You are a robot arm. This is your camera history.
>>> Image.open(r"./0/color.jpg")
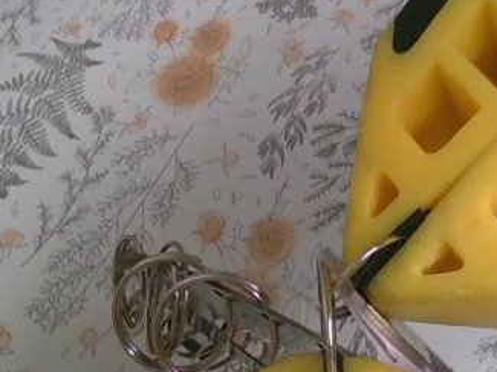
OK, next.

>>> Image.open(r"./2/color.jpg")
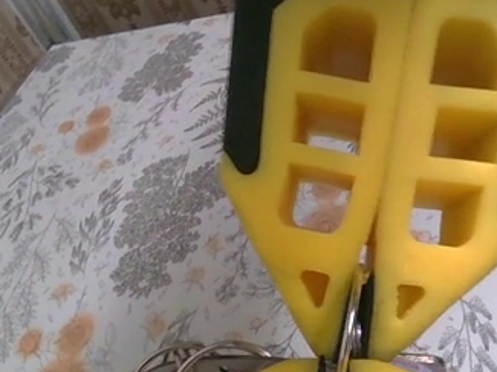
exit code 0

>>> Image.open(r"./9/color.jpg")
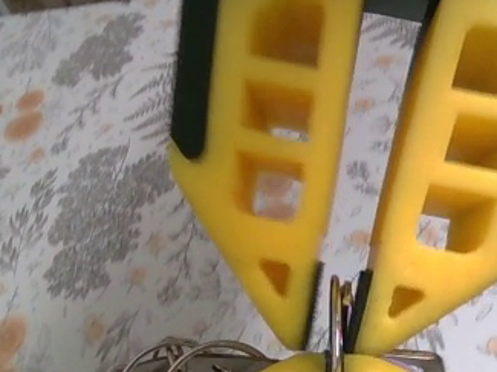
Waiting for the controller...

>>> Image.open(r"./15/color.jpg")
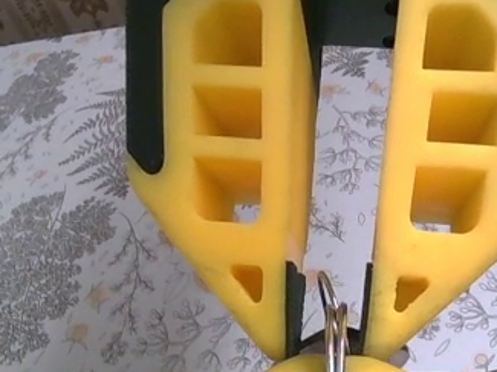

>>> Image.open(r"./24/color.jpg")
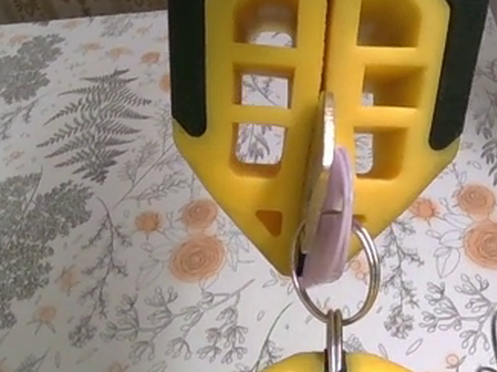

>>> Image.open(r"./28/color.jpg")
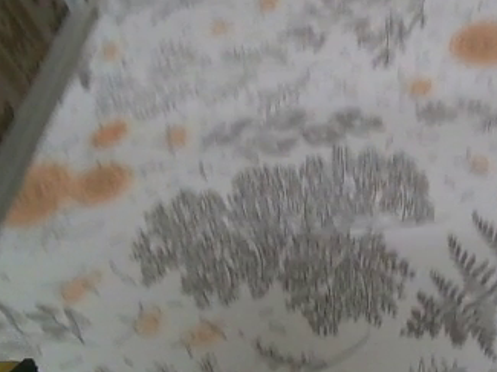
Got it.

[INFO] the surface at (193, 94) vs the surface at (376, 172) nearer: The surface at (376, 172).
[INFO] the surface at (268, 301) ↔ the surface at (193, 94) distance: 15.8 centimetres.
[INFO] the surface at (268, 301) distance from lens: 28.2 centimetres.
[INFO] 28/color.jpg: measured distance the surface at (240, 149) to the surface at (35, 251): 12.3 centimetres.
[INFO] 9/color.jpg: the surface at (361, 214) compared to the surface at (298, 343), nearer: The surface at (298, 343).
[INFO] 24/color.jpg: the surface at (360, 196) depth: 10.9 centimetres.
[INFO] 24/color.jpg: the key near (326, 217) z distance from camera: 9.4 centimetres.
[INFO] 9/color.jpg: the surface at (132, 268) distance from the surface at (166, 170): 9.6 centimetres.
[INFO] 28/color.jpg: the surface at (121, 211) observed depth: 33.9 centimetres.
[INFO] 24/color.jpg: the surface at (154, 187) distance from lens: 48.2 centimetres.
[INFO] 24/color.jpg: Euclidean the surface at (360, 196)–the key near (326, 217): 1.7 centimetres.
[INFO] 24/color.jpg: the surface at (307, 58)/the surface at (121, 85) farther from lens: The surface at (121, 85).
